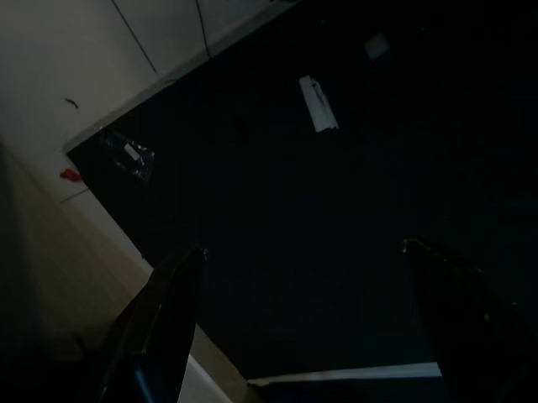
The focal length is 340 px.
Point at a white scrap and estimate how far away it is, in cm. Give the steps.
Location: (317, 102)
Edges: (308, 75), (327, 129)
Size in the image = sqrt((327 - 308)**2 + (129 - 75)**2) = 57 px
True size ~ 9.4 cm
Distance = focal length * true size / size in the image = 340 * 9.4 / 57 = 56.1 cm
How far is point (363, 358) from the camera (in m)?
0.888
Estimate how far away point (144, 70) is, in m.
0.630
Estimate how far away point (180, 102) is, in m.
0.643
